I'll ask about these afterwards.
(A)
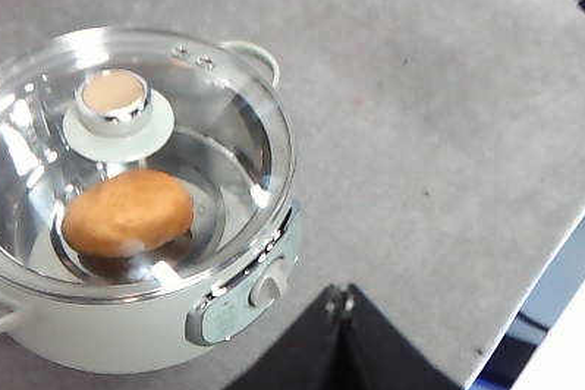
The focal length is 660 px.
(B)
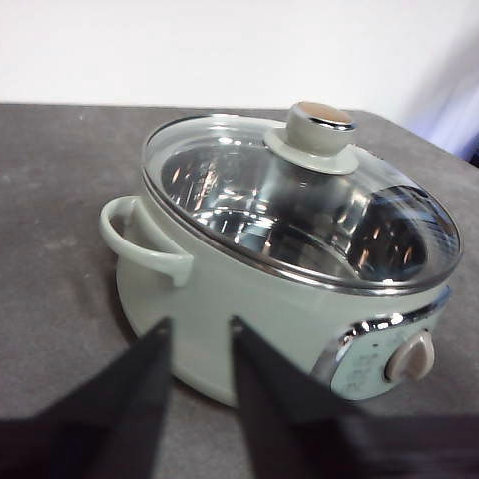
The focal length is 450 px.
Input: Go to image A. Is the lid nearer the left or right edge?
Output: left
